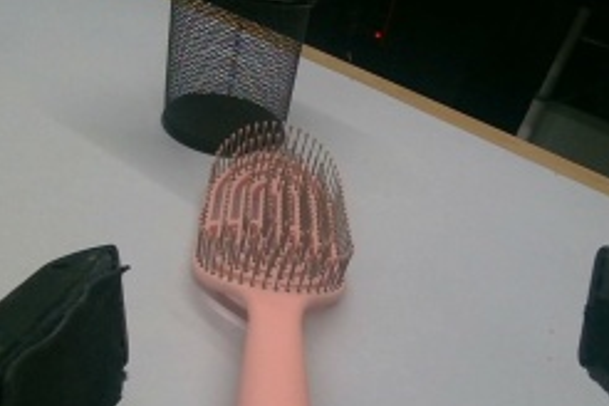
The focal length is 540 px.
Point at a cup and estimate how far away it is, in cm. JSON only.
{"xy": [243, 3], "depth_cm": 28.4}
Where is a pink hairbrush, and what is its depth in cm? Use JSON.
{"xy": [273, 256], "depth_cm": 22.4}
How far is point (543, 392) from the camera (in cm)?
22.9
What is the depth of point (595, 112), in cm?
158.9
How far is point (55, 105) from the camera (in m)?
0.343
